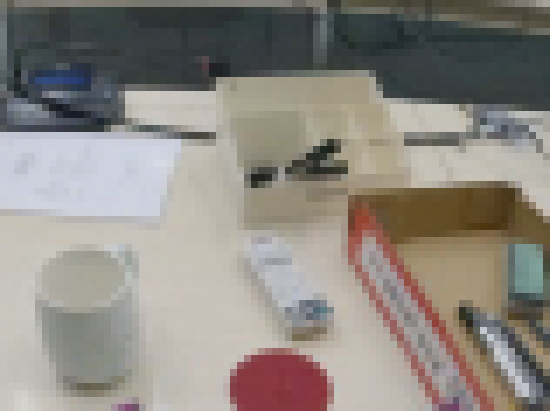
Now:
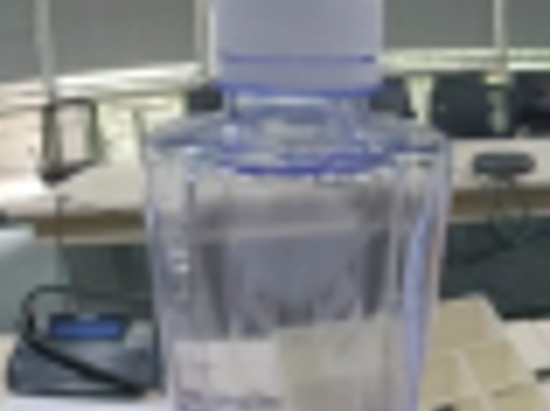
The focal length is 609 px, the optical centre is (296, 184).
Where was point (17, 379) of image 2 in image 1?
[5, 119]
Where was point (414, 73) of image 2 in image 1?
out of view
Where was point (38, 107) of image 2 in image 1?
out of view
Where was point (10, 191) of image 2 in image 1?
out of view
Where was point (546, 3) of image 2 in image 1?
out of view
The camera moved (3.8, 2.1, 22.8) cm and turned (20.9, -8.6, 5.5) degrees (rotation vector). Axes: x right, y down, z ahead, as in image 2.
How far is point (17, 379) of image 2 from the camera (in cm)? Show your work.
In image 1: (5, 119)
Lens distortion: too large to triangulate
Depth by eye ~ 68.2 cm
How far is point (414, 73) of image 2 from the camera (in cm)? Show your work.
In image 1: out of view, so can't triangulate
Depth by eye ~ 541.2 cm
